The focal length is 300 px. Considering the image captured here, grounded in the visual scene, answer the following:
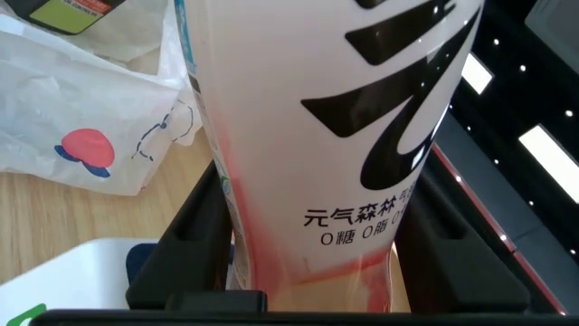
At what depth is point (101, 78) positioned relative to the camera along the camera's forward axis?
6.84 inches

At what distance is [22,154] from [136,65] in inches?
8.78

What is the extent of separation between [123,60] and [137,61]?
0.062ft

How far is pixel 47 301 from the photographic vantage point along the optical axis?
0.477ft

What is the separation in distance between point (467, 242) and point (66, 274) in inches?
7.10

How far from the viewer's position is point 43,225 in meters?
0.213

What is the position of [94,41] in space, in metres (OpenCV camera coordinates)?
(-0.213, -0.135, 0.320)

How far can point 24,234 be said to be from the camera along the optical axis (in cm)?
19.7

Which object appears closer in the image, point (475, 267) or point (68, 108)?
point (475, 267)

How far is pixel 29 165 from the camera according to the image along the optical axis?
153 mm

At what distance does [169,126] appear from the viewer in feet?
0.694

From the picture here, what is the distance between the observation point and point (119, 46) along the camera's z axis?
34.1cm

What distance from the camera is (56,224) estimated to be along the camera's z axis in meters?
0.223

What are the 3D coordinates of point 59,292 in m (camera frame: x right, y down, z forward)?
(-0.115, 0.064, 0.146)

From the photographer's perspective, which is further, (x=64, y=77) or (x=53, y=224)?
(x=53, y=224)

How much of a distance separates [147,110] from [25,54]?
6.3 centimetres

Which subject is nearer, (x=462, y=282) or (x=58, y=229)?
(x=462, y=282)

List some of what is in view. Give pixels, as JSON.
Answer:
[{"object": "bottle", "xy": [327, 136]}]
